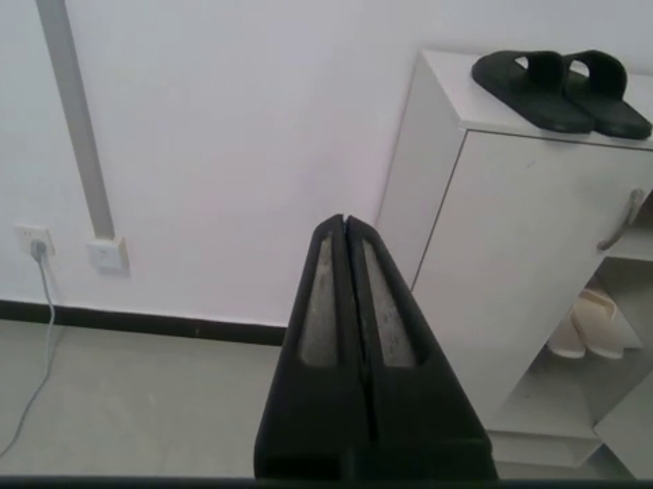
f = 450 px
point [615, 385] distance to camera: 94.4 cm
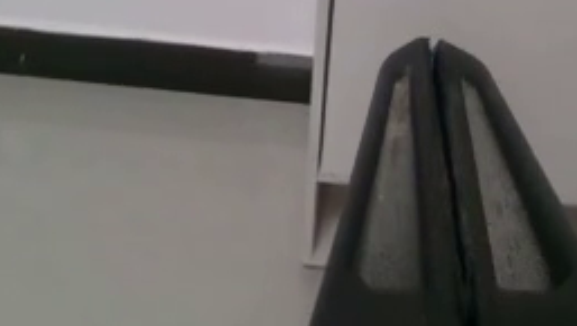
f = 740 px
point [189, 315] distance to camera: 78.7 cm
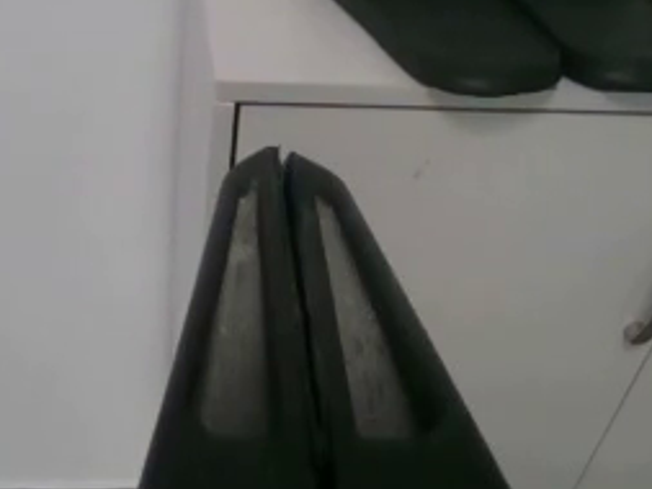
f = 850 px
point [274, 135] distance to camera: 37.5 cm
